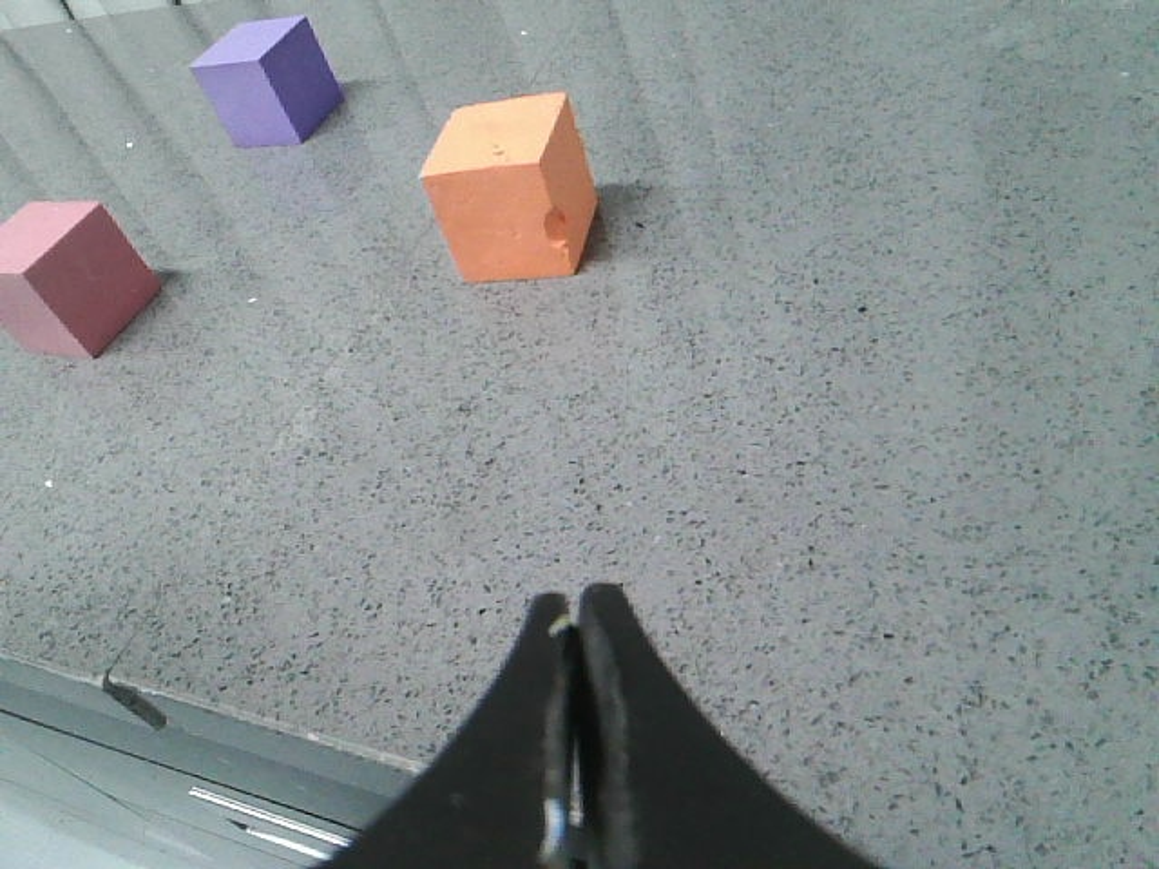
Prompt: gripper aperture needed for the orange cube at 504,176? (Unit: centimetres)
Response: ~8.1 centimetres

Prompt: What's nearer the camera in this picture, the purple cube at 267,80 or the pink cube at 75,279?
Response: the pink cube

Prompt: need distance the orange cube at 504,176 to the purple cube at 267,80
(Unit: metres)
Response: ~0.267 metres

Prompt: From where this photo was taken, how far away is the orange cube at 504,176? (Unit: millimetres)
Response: ~392 millimetres

